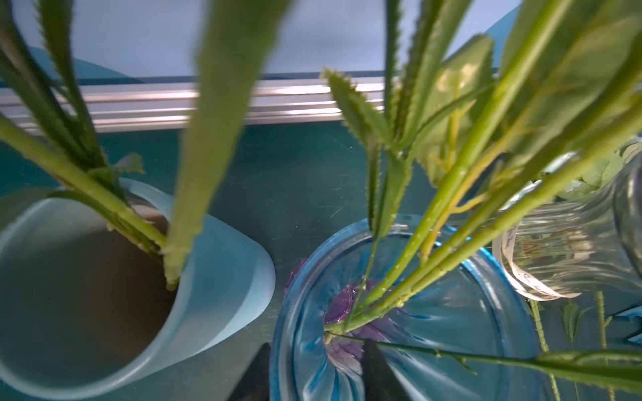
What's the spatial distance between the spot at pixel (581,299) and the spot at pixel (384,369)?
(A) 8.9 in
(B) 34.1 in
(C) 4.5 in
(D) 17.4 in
D
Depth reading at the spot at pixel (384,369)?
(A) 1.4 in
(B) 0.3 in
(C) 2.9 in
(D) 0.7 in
C
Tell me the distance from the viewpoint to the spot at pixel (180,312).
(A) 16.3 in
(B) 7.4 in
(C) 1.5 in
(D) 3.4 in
D
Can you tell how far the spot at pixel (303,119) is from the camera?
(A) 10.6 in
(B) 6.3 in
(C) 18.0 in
A
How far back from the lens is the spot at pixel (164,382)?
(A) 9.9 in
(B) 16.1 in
A
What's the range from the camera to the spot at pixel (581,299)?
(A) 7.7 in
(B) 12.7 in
B
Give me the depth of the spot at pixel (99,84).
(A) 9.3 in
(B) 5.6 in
A
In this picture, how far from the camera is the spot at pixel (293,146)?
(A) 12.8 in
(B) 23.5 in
A
